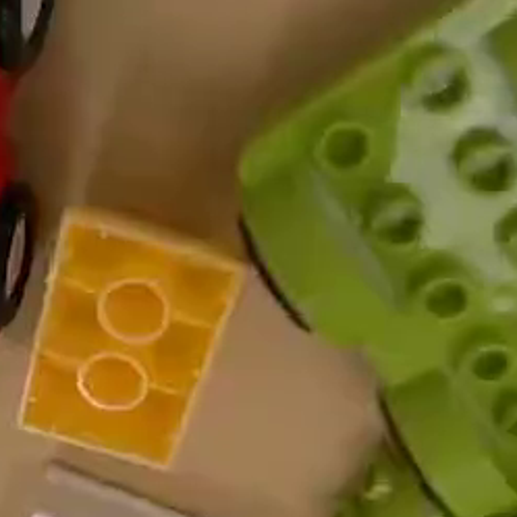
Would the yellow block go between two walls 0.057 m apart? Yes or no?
Yes.
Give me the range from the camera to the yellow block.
0.145 m.
